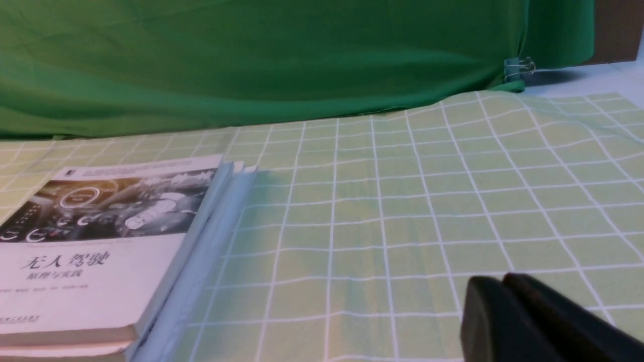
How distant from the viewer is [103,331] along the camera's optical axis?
26.1 centimetres

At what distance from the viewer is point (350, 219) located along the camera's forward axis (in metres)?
0.397

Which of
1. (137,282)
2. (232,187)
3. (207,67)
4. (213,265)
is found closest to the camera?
(137,282)

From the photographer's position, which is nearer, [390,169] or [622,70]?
[390,169]

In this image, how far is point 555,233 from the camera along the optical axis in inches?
13.62

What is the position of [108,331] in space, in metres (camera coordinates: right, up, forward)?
(-0.126, -0.080, 0.260)

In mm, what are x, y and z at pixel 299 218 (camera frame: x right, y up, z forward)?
(-29, -26, 406)

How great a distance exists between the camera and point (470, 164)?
44.9cm

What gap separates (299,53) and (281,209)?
0.254m

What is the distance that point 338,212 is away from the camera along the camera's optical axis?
409mm

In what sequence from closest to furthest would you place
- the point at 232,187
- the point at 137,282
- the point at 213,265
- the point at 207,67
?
1. the point at 137,282
2. the point at 213,265
3. the point at 232,187
4. the point at 207,67

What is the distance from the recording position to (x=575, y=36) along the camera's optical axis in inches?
23.15

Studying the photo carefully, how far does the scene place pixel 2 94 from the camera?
626 millimetres

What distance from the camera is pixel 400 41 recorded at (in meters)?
0.581

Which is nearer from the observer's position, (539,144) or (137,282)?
(137,282)

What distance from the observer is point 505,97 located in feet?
1.806

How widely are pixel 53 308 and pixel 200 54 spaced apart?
39.7 centimetres

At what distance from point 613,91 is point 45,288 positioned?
24.67 inches

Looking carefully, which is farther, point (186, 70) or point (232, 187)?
point (186, 70)

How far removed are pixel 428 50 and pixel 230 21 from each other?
0.830ft

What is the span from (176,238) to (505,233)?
9.79 inches

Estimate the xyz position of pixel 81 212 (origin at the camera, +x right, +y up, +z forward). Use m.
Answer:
(-0.208, -0.020, 0.381)

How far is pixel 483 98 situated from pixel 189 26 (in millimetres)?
376
